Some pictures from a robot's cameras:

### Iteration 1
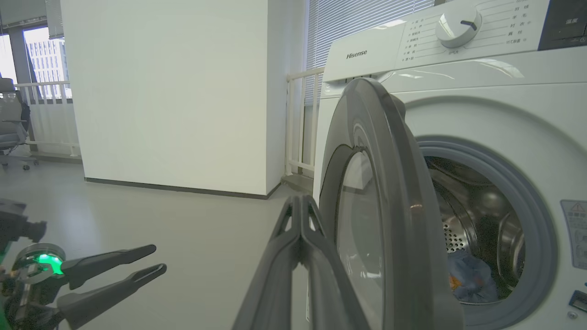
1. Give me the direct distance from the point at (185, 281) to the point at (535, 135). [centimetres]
100.0 cm

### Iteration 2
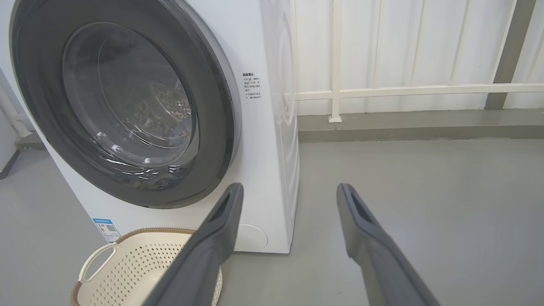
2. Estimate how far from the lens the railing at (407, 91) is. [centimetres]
108.7 cm
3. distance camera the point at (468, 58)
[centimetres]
102.6 cm
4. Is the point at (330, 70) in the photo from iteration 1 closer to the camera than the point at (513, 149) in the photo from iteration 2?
yes
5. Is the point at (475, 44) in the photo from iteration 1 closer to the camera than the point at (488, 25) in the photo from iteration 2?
yes
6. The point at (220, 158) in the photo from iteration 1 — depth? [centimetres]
162.5 cm
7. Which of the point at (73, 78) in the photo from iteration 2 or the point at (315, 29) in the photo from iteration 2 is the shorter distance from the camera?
the point at (73, 78) in the photo from iteration 2
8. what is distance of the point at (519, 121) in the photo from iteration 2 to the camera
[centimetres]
100.4 cm
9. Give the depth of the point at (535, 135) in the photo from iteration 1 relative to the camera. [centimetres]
23.0 cm
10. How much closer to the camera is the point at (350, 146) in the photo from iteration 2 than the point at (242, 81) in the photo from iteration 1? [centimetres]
32.1 cm
